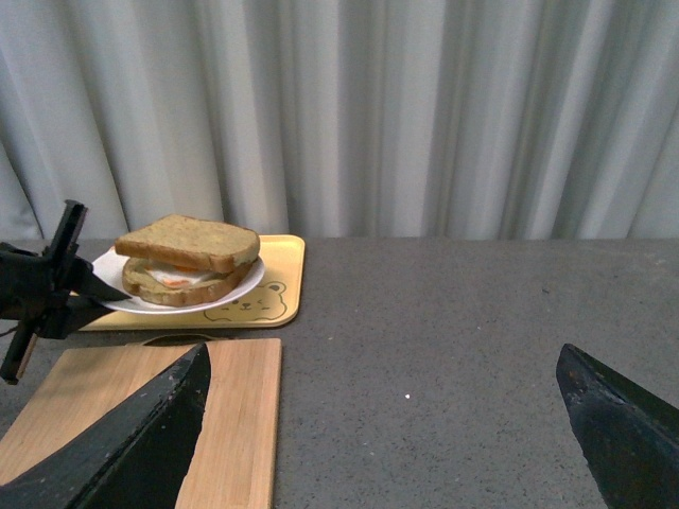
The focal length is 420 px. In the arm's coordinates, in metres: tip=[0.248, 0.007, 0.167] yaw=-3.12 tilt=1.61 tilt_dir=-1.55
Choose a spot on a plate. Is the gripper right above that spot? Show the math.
Plate: at (246, 284)
Going straight down, the gripper lands: below the picture
Offset right in the picture: about -0.122 m
Offset up in the picture: about 0.340 m
Picture right, in the arm's axes = (cos(yaw), sin(yaw)) = (cos(-3.12), sin(-3.12)) = (-1.000, -0.022)
Picture up, in the arm's axes = (-sin(yaw), cos(yaw)) = (0.022, -1.000)
Move = offset right * picture right + offset up * picture up = -0.122 * (-1.000, -0.022) + 0.340 * (0.022, -1.000) = (0.129, -0.337) m
Target = tip + move = (0.248, 0.007) + (0.129, -0.337) = (0.377, -0.330) m
Length of the move = sqrt(0.129^2 + (-0.337)^2) = 0.361 m
Lined up (within 0.02 m)? 0.361 >= 0.02, so no
